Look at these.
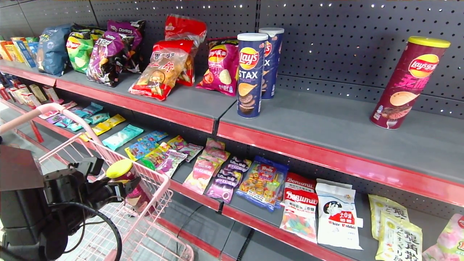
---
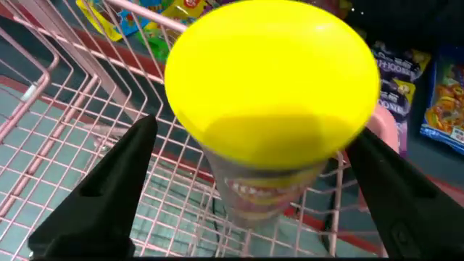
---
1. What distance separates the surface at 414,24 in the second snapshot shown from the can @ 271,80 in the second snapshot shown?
572 mm
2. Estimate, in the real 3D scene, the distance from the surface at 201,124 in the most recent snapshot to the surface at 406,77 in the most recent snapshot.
524 mm
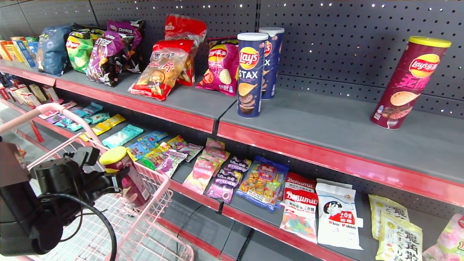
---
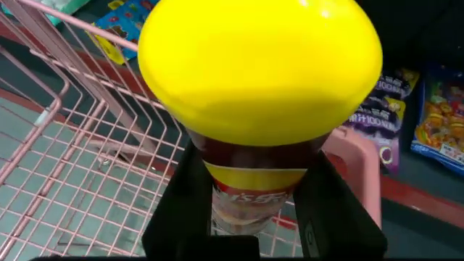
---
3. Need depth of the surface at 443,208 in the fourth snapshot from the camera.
411 mm
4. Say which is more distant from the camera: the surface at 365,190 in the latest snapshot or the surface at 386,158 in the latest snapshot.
The surface at 386,158 in the latest snapshot
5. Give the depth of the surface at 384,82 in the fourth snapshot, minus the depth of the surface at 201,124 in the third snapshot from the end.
419 mm
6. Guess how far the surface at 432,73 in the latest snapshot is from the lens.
485 mm
